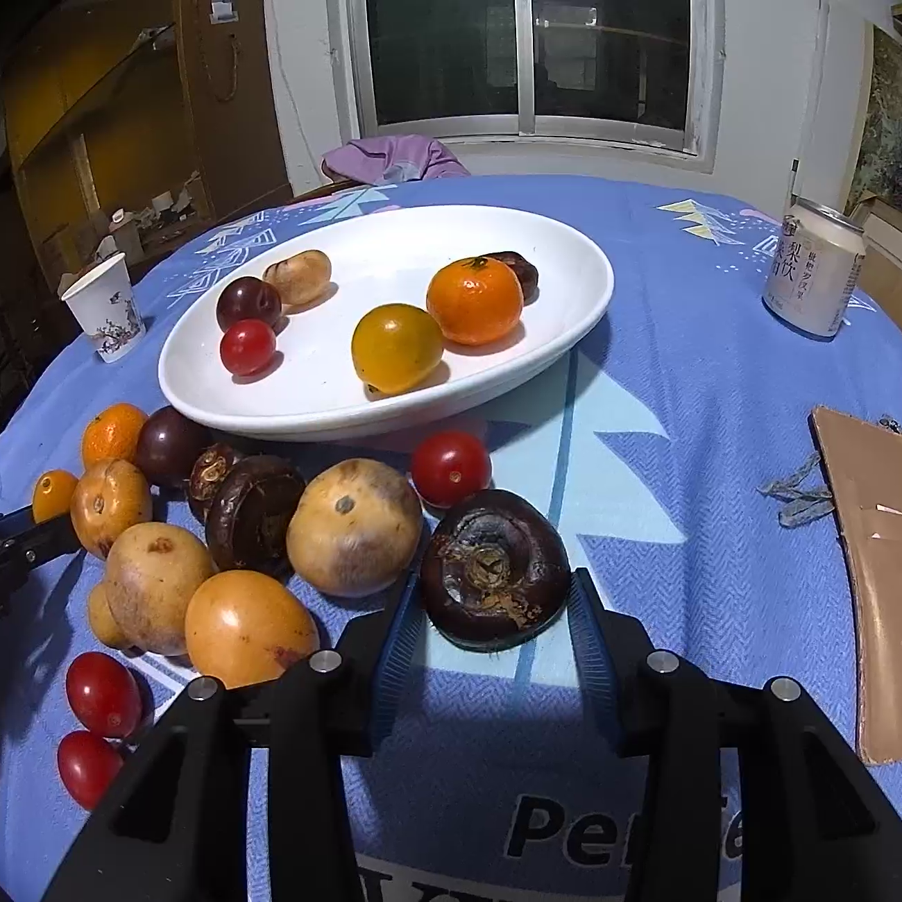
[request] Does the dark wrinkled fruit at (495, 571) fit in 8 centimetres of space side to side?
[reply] yes
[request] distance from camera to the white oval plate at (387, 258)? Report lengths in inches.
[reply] 11.2 inches
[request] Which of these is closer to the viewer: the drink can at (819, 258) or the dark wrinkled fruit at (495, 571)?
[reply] the dark wrinkled fruit
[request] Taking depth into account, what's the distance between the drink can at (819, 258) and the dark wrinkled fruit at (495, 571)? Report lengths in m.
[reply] 0.273 metres
